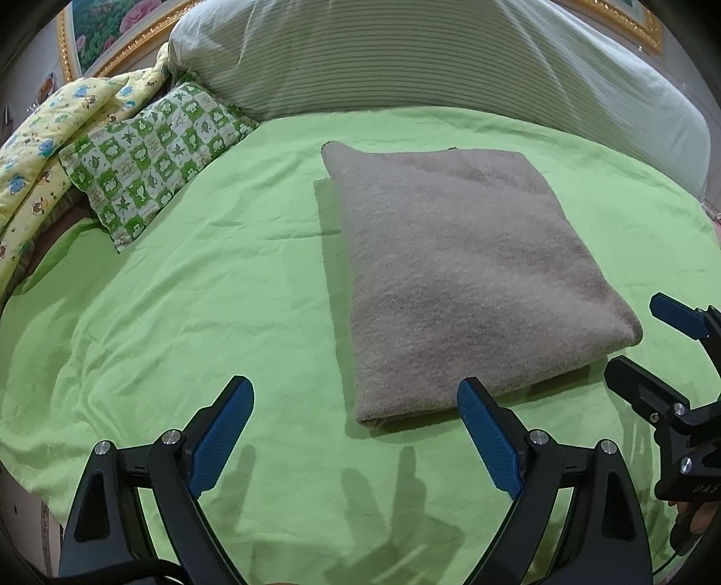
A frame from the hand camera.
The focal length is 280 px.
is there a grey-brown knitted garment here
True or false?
True
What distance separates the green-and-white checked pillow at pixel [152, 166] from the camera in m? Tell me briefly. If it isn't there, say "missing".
0.370 metres.
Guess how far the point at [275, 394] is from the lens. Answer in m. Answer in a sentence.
It's roughly 0.200 metres from the lens.
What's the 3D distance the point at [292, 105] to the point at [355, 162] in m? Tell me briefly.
0.338 metres
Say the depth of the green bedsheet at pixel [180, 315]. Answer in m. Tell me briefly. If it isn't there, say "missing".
0.256 metres or so.
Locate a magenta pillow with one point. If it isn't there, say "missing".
missing
